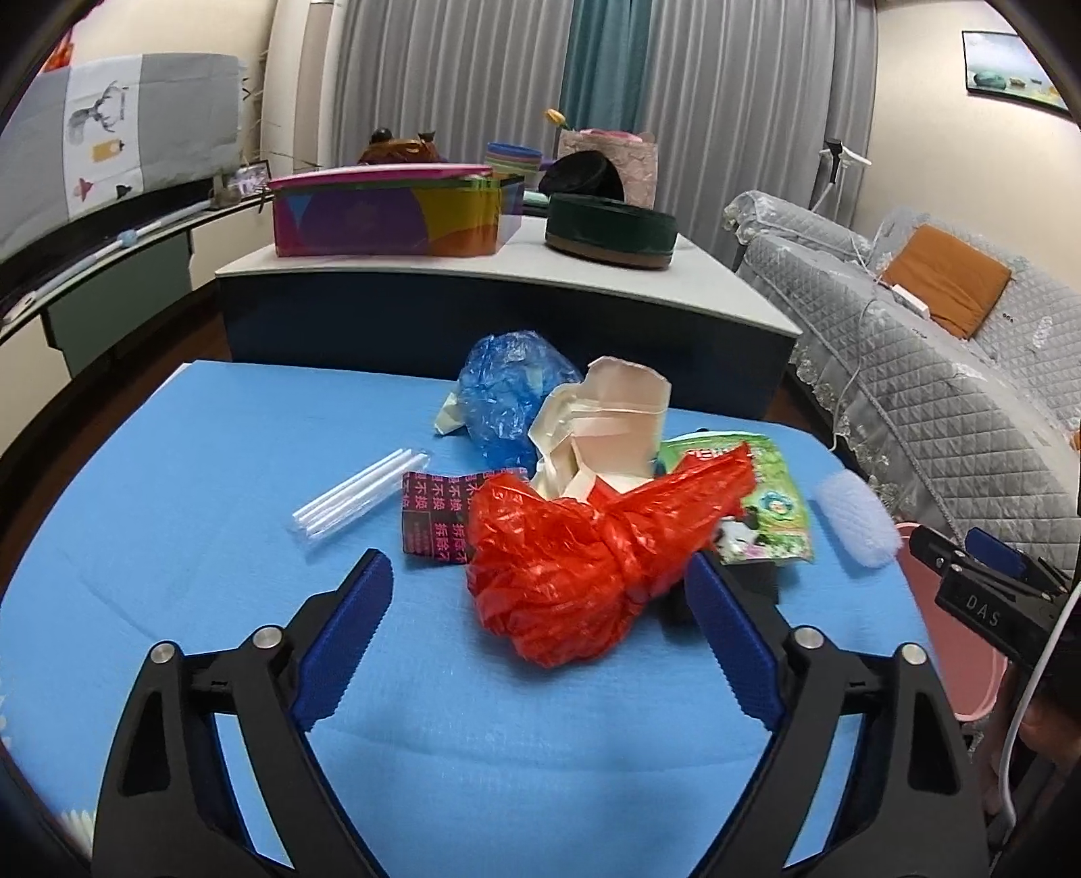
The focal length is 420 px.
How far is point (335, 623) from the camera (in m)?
0.075
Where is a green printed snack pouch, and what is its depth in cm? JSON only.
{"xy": [769, 500], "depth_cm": 23.7}
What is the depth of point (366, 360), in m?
0.365
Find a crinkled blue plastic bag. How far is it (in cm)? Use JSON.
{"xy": [507, 391], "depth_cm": 26.8}
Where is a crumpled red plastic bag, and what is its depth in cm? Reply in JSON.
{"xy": [581, 561], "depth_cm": 16.3}
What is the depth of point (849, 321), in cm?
80.8
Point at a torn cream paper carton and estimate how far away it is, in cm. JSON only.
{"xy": [609, 426], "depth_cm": 26.4}
